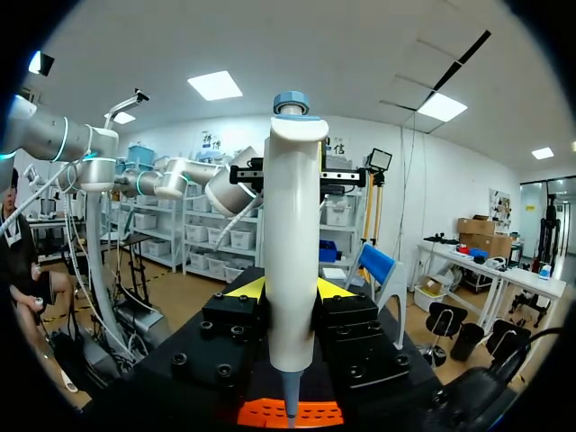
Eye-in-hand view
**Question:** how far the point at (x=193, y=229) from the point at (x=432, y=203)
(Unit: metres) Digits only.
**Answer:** 3.72

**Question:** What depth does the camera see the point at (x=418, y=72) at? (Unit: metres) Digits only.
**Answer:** 1.24

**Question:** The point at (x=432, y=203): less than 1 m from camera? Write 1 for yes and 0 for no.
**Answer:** 0

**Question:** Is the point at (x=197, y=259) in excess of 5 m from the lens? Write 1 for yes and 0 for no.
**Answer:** 0

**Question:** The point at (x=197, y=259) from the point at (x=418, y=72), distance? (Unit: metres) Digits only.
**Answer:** 3.62

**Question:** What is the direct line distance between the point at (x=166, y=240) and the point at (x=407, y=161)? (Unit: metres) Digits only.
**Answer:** 4.25

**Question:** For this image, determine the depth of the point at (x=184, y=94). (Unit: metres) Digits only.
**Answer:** 2.08

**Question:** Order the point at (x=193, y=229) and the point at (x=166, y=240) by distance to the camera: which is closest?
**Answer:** point at (x=193, y=229)

